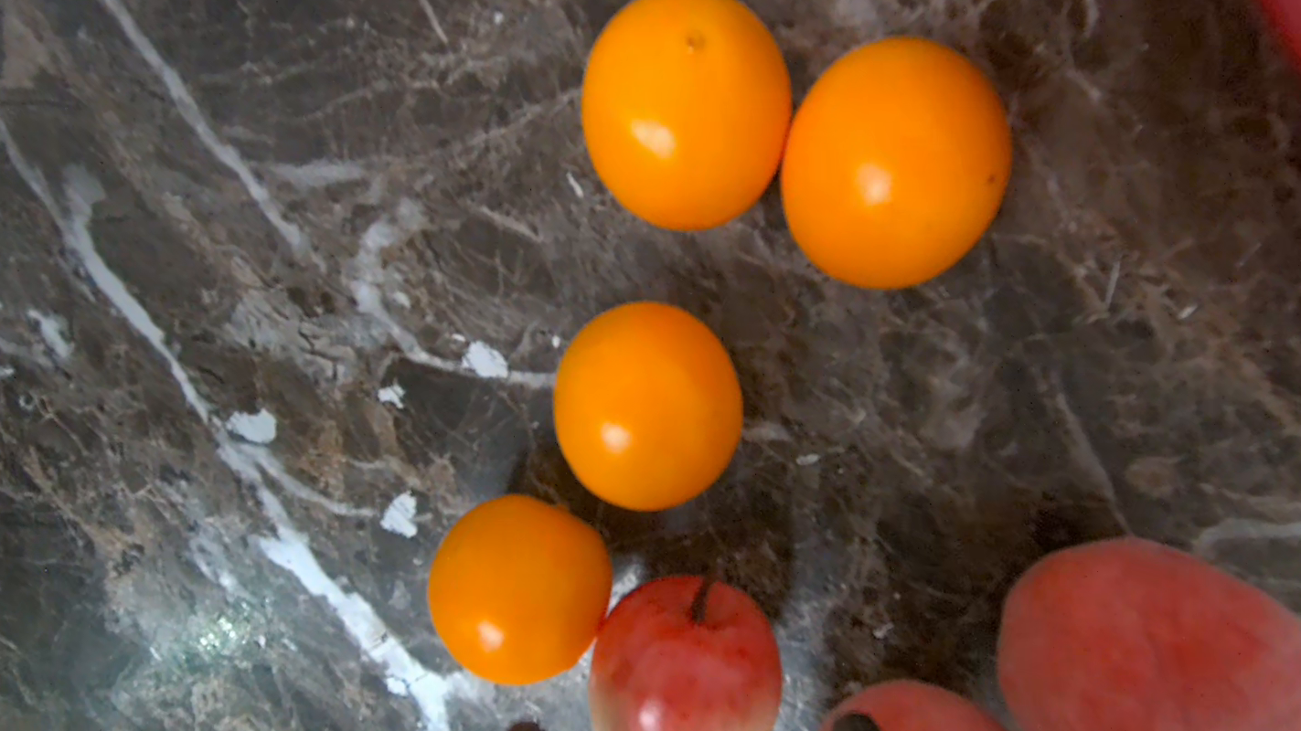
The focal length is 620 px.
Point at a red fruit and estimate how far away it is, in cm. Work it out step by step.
Pixel: (688, 671)
Edge pixels: (590, 674), (778, 709)
Apparent size = √((778 − 590)² + (709 − 674)²) = 191 px
Real size ≈ 3.3 cm
Depth = focal length × real size ÷ apparent size = 620 × 3.3 ÷ 191 = 10.7 cm
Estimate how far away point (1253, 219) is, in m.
0.10
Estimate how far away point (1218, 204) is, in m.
0.10
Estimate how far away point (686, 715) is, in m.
0.10
